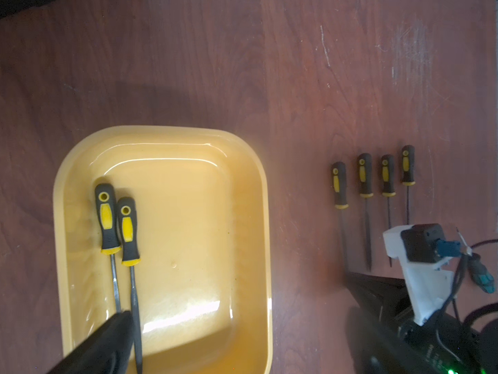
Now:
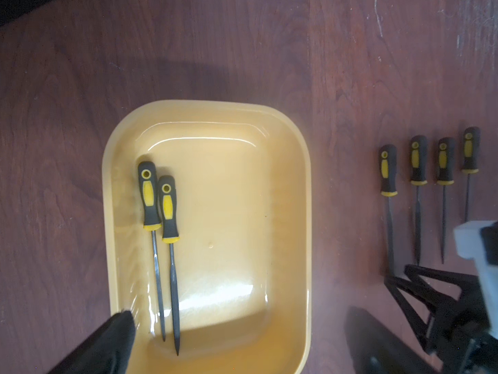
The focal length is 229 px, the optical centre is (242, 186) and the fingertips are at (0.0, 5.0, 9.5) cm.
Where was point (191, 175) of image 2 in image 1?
[152, 196]
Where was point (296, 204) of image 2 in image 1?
[256, 221]
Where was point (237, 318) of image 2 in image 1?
[202, 337]
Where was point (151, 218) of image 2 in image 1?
[109, 241]
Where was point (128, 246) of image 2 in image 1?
[84, 272]
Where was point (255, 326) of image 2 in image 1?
[220, 343]
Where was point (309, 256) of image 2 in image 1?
[269, 269]
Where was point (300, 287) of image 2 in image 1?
[261, 300]
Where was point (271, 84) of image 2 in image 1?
[230, 108]
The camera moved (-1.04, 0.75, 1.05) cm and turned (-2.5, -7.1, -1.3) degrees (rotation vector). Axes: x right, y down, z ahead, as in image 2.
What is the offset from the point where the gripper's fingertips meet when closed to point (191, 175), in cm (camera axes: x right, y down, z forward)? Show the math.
Match in image 1: (152, 196)
Lens distortion: small
Without the rotation = (152, 196) rotated by (2.5, 7.1, 1.3) degrees = (183, 184)
Shift in y = 184 − 175 = 9 px, too small to triangulate
Depth ≈ 23.9 cm
Right of the camera = (x − centre x) × depth / focal length = (191 − 242) × 23.9 / 229 = -5.3 cm
Down from the camera = (y − centre y) × depth / focal length = (175 − 186) × 23.9 / 229 = -1.1 cm
Offset = (right, down, depth) − fingertips = (-5.3, -1.1, 23.9) − (0.0, 5.0, 9.5) = (-5.3, -6.1, 14.4) cm
Would closing now pinch that exact spot? no
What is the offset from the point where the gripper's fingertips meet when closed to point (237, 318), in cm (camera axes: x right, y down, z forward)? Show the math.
Match in image 1: (202, 337)
Lens distortion: small
Without the rotation = (202, 337) rotated by (2.5, 7.1, 1.3) degrees = (228, 320)
Shift in x = 228 − 237 = -9 px, too small to triangulate
Depth ≈ 26.2 cm
Right of the camera ≈ -0.5 cm
Down from the camera ≈ 14.1 cm
Offset = (right, down, depth) − fingertips = (-0.5, 14.1, 26.2) − (0.0, 5.0, 9.5) = (-0.5, 9.1, 16.7) cm
Would closing now pinch that exact spot? no
